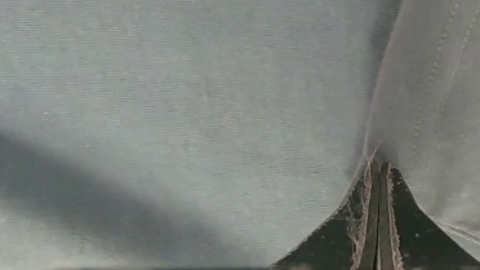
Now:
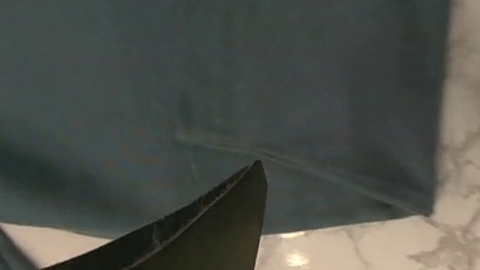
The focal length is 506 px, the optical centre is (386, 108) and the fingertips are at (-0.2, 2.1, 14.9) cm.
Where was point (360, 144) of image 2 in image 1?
out of view
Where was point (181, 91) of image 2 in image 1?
[374, 131]
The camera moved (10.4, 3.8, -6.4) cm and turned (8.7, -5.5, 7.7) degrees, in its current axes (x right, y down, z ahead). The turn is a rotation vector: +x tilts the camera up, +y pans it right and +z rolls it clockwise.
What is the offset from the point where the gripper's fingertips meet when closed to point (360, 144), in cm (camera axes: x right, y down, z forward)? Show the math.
Same point in image 1: out of view, so can't triangulate
Estimated depth ≈ 21.6 cm
Right of the camera = (x − centre x) × depth / focal length = (360 − 386) × 21.6 / 506 = -1.1 cm
Down from the camera = (y − centre y) × depth / focal length = (144 − 108) × 21.6 / 506 = 1.5 cm
Offset = (right, down, depth) − fingertips = (-1.1, 1.5, 21.6) − (-0.2, 2.1, 14.9) = (-0.9, -0.6, 6.7) cm
Between the fingers? no
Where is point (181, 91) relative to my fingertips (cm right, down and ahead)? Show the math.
Same point in image 1: (374, 131)
Lens distortion: small
Without the rotation = (374, 131) rotated by (-8.7, 5.5, -7.7) degrees = (431, 207)
Shift in x = 431 − 181 = 250 px
Pixels from centre = 431 − 386 = 45 px
Depth = (focal length × move right − pixels from centre × move ahead) / shift = (506 × 10.4 − 45 × (-6.4)) / 250 = (5262.4 − (-288)) / 250 = 5550.4 / 250 = 22.2 cm
Right of the camera = (x − centre x) × depth / focal length = (181 − 386) × 22.2 / 506 = -9.0 cm
Down from the camera = (y − centre y) × depth / focal length = (91 − 108) × 22.2 / 506 = -0.7 cm
Offset = (right, down, depth) − fingertips = (-9.0, -0.7, 22.2) − (-0.2, 2.1, 14.9) = (-8.8, -2.8, 7.3) cm
Between the fingers? no
